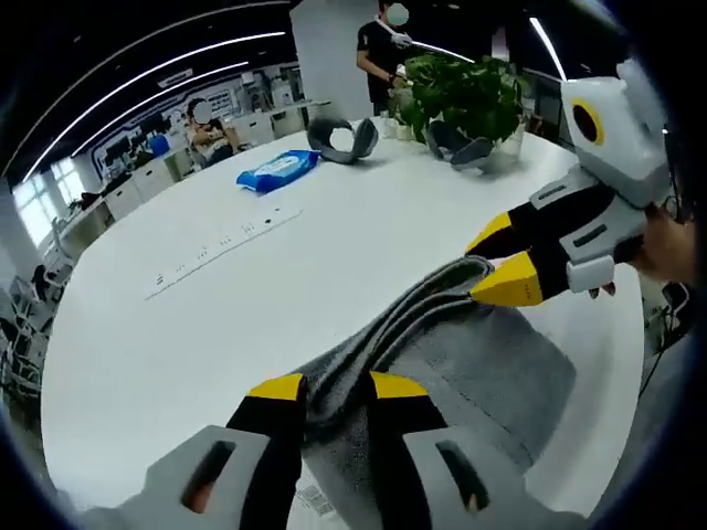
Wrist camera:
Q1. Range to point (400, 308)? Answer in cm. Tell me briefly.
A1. It's 13.9 centimeters away.

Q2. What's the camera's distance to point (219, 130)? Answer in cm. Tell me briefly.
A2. Somewhere near 160.5 centimeters.

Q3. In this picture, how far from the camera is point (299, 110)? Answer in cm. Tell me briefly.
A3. Close to 314.0 centimeters.

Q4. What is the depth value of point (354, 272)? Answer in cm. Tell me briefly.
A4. Approximately 25.3 centimeters.

